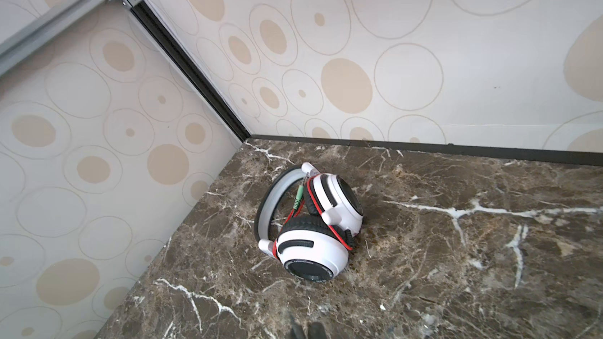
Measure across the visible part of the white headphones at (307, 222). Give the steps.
Real size ≈ 13.5 cm
Edge pixels: (286, 269), (331, 174)
Apparent size = √((331 - 286)² + (269 - 174)²) = 105 px
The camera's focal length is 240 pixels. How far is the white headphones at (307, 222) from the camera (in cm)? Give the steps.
Distance from the camera = focal length · real size / apparent size = 240 · 13.5 / 105 = 30.9 cm
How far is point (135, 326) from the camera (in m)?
0.510
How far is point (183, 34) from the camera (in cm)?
57.5
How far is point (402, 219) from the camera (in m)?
0.350
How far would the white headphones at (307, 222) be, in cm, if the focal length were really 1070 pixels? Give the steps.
Distance from the camera = focal length · real size / apparent size = 1070 · 13.5 / 105 = 137.6 cm
